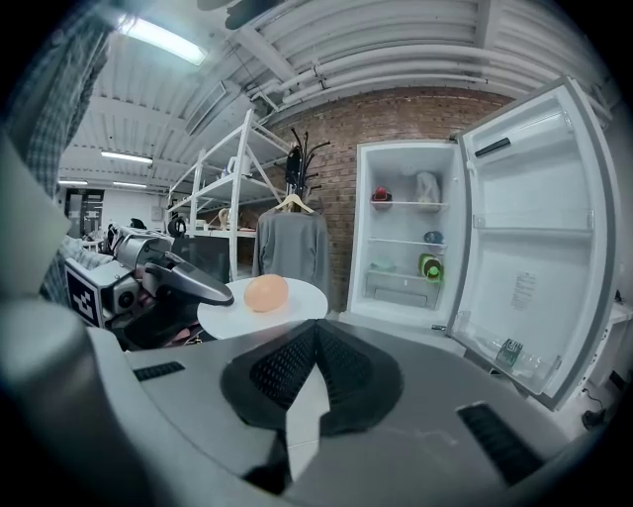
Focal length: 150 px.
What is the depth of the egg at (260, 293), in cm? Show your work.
Physical span: about 5.0 cm
Edge pixels: (244, 293), (287, 293)
Span in the image = 287 - 244 = 43 px
Distance = focal length * physical span / span in the image = 150 * 5.0 / 43 = 17.4 cm
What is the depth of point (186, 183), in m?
2.104
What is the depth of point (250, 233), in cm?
118.5
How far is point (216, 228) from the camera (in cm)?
136.1
